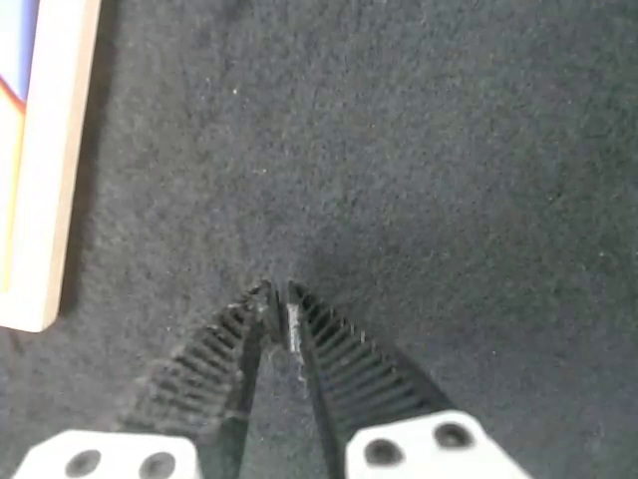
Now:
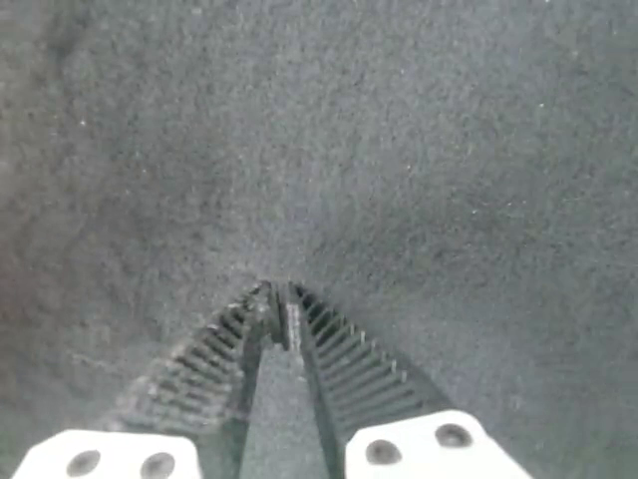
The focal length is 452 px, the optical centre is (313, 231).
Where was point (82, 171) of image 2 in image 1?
[222, 141]
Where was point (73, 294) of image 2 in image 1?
[183, 265]
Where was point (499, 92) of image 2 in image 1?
out of view
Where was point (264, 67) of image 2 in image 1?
[434, 70]
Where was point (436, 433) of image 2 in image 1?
on the gripper
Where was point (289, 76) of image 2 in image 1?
[457, 84]
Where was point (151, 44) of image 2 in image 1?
[325, 24]
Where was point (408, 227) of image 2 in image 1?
[535, 257]
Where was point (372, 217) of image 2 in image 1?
[503, 241]
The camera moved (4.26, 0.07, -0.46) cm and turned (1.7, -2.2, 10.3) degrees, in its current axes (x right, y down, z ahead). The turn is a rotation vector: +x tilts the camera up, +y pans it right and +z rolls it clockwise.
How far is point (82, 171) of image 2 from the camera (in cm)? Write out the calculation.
Match in image 1: (222, 141)
Lens distortion: small
Corrected for the turn = (222, 141) rotated by (-1.7, 2.2, -10.3) degrees = (227, 171)
Parallax in x = 227 - 82 = 145 px
Pixels from centre = 227 - 313 = -86 px
Depth = (focal length * move right - pixels from centre * move ahead) / parallax = (452 * 4.26 - (-86) * (-0.46)) / 145 = (1925.52 - 39.56) / 145 = 1885.96 / 145 = 13.0 cm
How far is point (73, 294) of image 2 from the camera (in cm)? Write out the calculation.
Match in image 1: (183, 265)
Lens distortion: small
Corrected for the turn = (183, 265) rotated by (-1.7, 2.2, -10.3) degrees = (210, 299)
Parallax in x = 210 - 73 = 137 px
Pixels from centre = 210 - 313 = -103 px
Depth = (focal length * move right - pixels from centre * move ahead) / parallax = (452 * 4.26 - (-103) * (-0.46)) / 137 = (1925.52 - 47.38) / 137 = 1878.14 / 137 = 13.7 cm
